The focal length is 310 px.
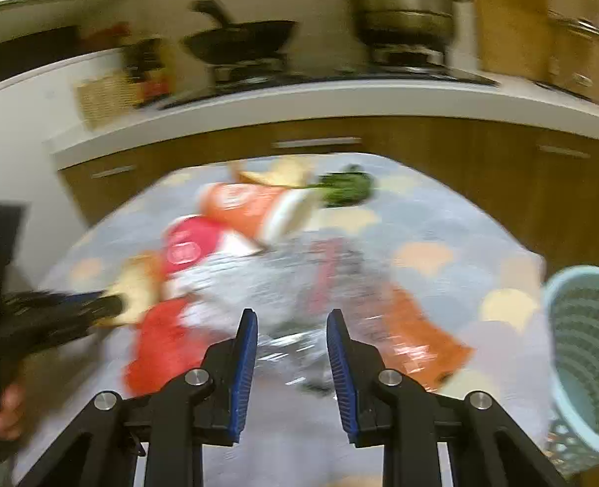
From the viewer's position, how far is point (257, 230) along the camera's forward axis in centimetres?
26.4

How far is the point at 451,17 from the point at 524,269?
62.5 centimetres

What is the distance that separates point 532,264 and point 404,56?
0.631 meters

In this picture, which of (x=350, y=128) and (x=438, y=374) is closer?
(x=438, y=374)

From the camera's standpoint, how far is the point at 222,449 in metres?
0.154

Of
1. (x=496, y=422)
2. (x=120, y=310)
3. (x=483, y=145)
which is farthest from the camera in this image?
(x=483, y=145)

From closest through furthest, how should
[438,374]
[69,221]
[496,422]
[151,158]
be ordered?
[496,422] → [438,374] → [151,158] → [69,221]

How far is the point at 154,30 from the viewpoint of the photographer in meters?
0.874

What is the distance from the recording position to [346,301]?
0.582ft

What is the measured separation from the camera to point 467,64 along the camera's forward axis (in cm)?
79.3

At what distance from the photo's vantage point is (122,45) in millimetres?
772

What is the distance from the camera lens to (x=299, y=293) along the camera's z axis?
0.587ft

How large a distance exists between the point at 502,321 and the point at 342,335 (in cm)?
17.0

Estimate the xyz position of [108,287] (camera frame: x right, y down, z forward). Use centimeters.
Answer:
(-21.1, 4.8, 28.7)

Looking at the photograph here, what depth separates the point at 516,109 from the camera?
1.287 feet

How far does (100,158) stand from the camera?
590 millimetres

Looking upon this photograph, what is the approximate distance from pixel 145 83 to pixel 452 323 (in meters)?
1.073

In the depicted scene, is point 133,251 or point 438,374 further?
point 133,251

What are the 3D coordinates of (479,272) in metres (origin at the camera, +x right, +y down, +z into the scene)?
(0.158, 0.025, 0.234)

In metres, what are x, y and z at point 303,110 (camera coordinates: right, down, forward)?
(0.007, -0.223, 0.476)

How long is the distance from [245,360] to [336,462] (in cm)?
10.9

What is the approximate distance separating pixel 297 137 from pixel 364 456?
48.6 centimetres

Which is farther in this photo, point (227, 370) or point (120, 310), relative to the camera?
point (120, 310)
